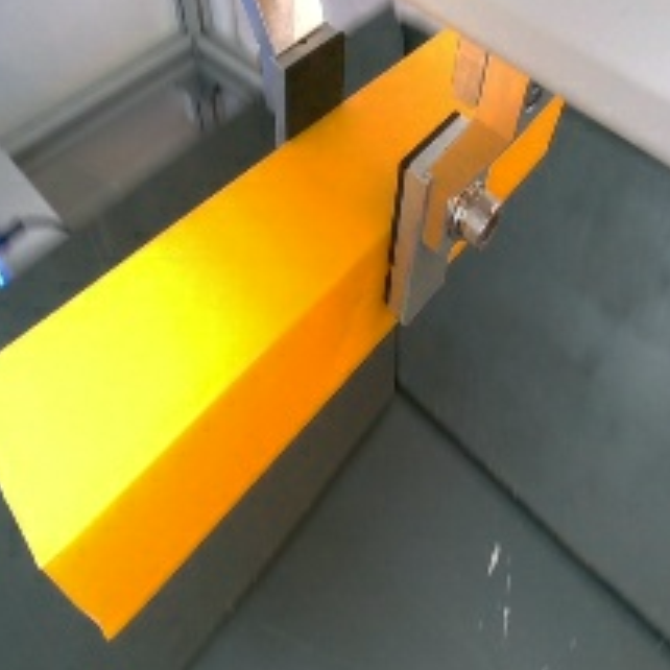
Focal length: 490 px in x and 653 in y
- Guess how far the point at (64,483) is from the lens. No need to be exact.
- 9 cm
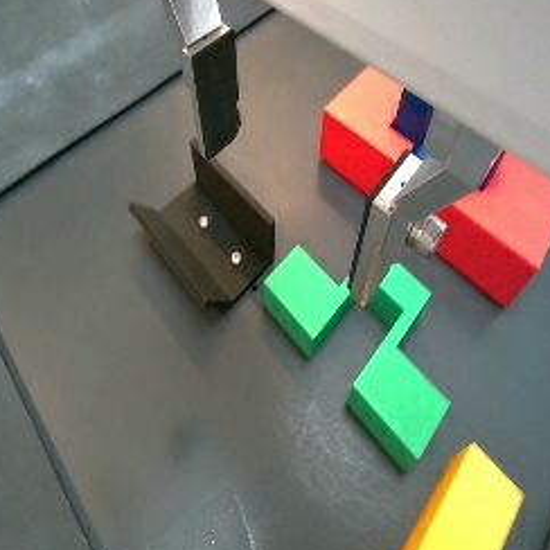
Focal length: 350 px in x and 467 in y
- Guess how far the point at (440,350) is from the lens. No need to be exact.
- 32 cm
